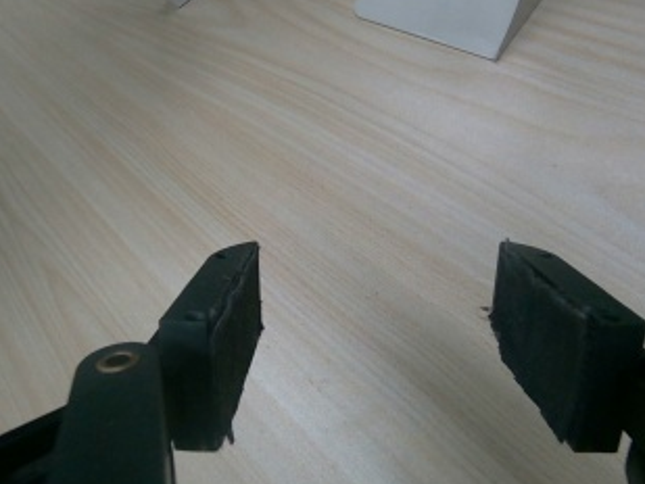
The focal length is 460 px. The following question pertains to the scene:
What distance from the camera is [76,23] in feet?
1.047

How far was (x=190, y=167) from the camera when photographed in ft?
0.758

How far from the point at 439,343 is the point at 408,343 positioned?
0.011 meters

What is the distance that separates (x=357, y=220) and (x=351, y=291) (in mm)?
30

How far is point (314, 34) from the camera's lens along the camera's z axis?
234 millimetres

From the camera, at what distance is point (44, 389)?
0.213m

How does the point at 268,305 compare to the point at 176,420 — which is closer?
the point at 176,420

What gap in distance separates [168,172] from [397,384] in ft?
0.514

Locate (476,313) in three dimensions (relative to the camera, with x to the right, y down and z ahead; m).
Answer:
(0.054, 0.025, 0.157)

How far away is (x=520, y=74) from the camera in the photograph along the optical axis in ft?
0.606

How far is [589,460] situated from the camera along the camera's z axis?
12.9 centimetres

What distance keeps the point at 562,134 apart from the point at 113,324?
0.208 metres

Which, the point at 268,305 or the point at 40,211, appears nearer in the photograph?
the point at 268,305

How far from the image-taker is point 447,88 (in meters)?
0.194

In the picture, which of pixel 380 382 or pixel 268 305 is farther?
pixel 268 305

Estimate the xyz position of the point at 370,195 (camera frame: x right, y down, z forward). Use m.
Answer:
(0.020, -0.020, 0.189)

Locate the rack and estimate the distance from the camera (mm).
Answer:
(449, 15), 207 mm

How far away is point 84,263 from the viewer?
233 mm
